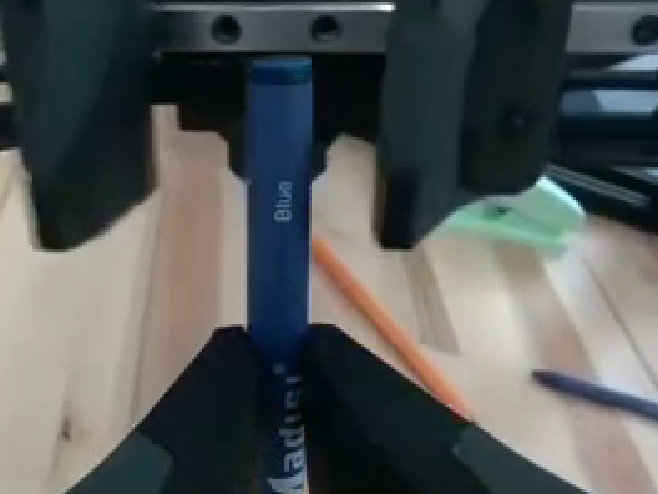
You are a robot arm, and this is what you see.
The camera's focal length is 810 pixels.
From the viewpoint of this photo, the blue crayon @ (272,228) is 9 centimeters away.
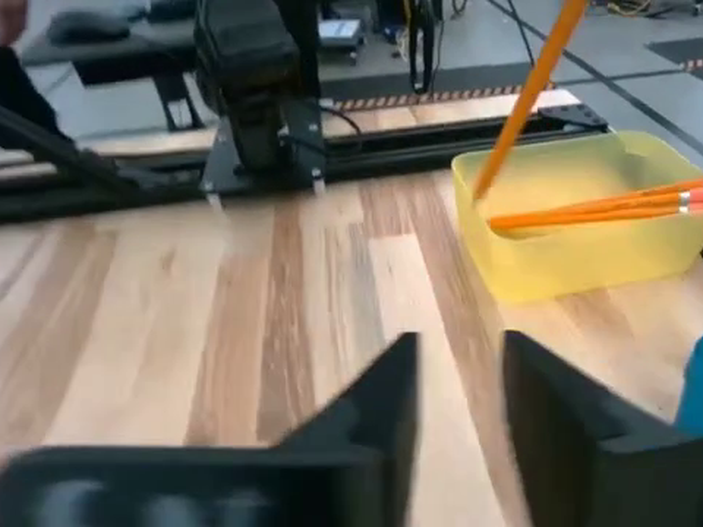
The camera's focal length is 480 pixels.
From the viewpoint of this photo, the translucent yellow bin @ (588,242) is 31 centimeters away.
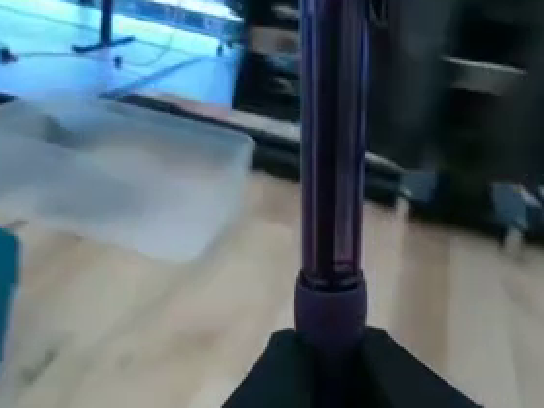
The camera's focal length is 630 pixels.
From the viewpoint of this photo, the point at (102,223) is 44 centimeters away.
